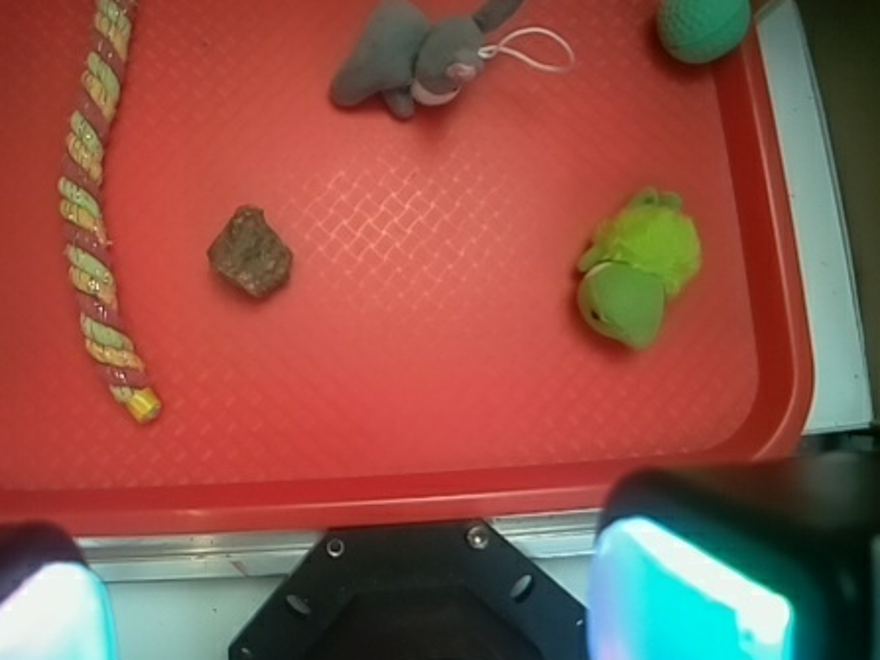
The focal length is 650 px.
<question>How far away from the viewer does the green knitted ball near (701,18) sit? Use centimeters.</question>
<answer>29.0 centimeters.</answer>
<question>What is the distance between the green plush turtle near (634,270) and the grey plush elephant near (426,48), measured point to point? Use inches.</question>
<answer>5.0 inches.</answer>
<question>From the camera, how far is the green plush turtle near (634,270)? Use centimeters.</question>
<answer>26.2 centimeters.</answer>
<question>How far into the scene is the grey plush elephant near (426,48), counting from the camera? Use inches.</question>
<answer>10.7 inches.</answer>
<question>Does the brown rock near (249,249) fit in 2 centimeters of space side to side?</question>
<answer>No.</answer>
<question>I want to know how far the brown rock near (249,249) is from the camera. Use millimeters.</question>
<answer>268 millimeters.</answer>
